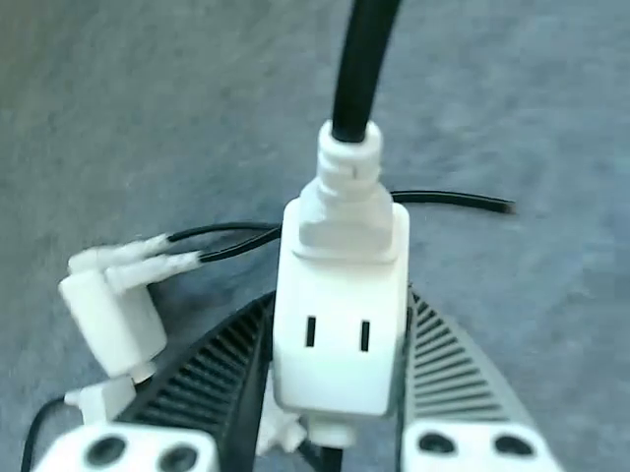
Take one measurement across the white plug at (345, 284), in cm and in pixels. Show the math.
True size ≈ 3.2 cm
Edge pixels: (277, 281), (406, 287)
Apparent size = √((406 - 277)² + (287 - 281)²) = 129 px
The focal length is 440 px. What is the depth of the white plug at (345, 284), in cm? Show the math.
Depth = focal length · true size / apparent size = 440 · 3.2 / 129 = 10.9 cm
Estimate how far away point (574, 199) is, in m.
0.152
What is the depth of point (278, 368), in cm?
10.9
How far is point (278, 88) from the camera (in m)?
0.202
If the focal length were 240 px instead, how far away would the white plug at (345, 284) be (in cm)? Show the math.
Depth = focal length · true size / apparent size = 240 · 3.2 / 129 = 6.0 cm
